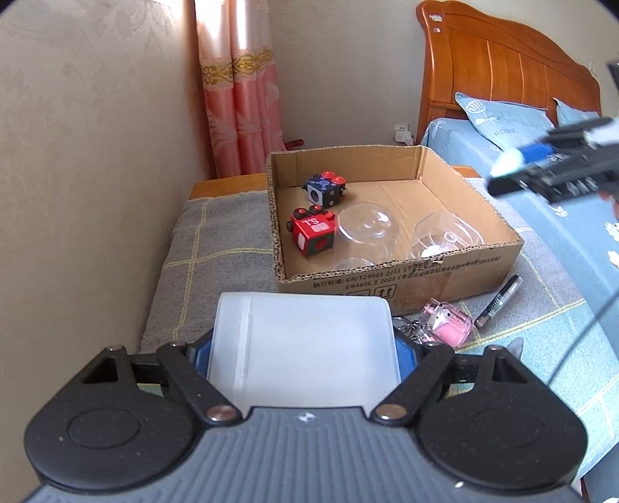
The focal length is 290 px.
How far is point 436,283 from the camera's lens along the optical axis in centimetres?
24.3

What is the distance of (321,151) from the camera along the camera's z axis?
39.6 cm

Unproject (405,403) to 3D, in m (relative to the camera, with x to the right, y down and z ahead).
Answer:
(0.024, 0.035, 0.061)

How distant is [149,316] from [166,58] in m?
0.429

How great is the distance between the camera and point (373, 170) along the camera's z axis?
0.428 m

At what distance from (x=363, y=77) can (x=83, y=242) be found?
4.425 ft

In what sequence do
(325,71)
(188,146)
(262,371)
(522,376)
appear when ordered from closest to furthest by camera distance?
1. (522,376)
2. (262,371)
3. (188,146)
4. (325,71)

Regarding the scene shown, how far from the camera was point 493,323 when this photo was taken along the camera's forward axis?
0.843 ft

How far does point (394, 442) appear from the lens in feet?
0.162

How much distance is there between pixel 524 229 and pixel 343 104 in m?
1.119

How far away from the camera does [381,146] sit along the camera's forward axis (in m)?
0.403

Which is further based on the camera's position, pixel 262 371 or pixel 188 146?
pixel 188 146

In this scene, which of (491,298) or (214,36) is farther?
(214,36)

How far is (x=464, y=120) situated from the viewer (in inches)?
43.51

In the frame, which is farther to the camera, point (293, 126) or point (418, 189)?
point (293, 126)

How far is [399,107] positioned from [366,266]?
1366mm

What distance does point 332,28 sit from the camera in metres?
0.965

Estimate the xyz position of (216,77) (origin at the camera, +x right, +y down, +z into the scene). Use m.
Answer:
(-0.192, -0.392, 0.511)

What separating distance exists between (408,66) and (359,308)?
1.451 m

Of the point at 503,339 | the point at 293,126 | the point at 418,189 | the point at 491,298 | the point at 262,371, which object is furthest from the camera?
the point at 293,126

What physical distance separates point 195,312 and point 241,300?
186 millimetres

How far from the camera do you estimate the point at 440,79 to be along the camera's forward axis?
1.005 meters

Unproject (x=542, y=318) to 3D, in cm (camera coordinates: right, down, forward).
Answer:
(28.1, 7.0, 25.1)
